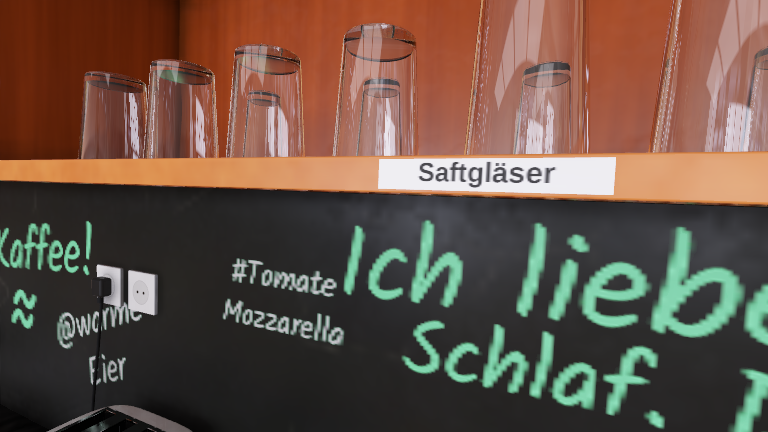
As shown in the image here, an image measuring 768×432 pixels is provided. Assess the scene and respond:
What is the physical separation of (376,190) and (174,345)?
0.724 meters

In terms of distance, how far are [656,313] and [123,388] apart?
99.7 cm

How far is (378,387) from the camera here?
1.792ft

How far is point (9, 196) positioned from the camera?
0.963 metres

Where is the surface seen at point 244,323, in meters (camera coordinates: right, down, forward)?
(-0.250, 0.193, 0.648)

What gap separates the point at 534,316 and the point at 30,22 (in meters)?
0.775

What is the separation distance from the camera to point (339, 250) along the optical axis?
56.5cm

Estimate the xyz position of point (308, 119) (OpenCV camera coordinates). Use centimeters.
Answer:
(-12.1, -15.5, 58.0)

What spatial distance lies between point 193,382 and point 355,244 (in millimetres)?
459

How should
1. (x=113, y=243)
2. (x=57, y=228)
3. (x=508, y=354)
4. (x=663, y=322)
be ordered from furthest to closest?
1. (x=57, y=228)
2. (x=113, y=243)
3. (x=508, y=354)
4. (x=663, y=322)

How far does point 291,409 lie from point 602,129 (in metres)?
0.624

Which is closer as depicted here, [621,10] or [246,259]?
[621,10]

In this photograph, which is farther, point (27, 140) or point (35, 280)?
point (35, 280)

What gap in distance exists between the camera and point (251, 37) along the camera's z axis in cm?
62.0

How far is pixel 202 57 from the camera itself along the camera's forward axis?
0.667 metres

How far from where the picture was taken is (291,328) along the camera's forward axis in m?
0.607

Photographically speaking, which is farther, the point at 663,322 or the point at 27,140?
the point at 27,140

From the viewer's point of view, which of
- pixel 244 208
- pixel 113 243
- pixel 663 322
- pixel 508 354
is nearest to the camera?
pixel 663 322

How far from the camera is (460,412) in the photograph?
497mm

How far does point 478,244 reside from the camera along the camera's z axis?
1.575 ft

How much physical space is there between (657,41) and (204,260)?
2.468 ft

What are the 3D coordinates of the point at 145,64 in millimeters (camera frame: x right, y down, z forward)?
(-418, -266, 634)

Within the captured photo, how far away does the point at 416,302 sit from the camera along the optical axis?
0.517 metres
